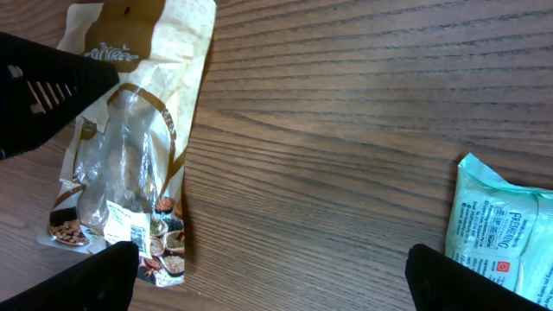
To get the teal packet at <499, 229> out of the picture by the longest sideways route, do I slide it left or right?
left

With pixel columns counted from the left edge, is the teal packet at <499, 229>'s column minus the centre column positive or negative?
positive

